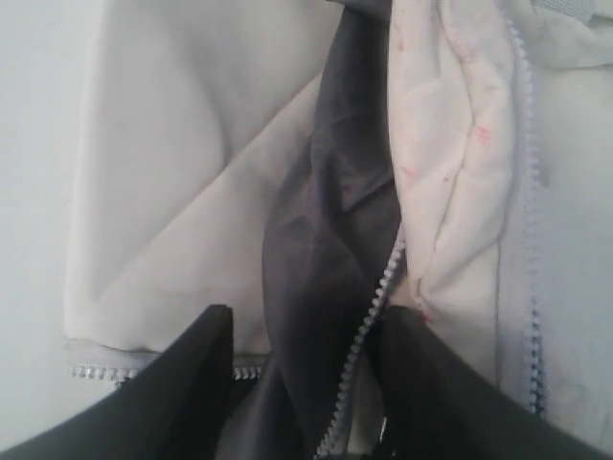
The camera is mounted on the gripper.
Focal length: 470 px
Prompt: Looking at this photo, what's the depth of the spot at pixel 80,389? I need it in cm. A rough figure will do.
Response: 17 centimetres.

Prompt: Give me the range from the camera to the spot at pixel 466,350. I need it in cm. A rough figure will do.
Response: 13 centimetres.

Prompt: Can you tell how far the spot at pixel 571,37 is from the camera? I need it in cm. A rough figure will do.
Response: 18 centimetres.

Prompt: which one closer to camera, the spot at pixel 187,180 or the spot at pixel 440,217?
Response: The spot at pixel 440,217.

Prompt: For the spot at pixel 147,17 and the spot at pixel 297,249, which is farther from the camera?
Response: The spot at pixel 147,17.

Prompt: How far apart, point to point, are the spot at pixel 147,17 and the spot at pixel 80,389? I need it in cm. A rough figure will do.
Response: 14 centimetres.

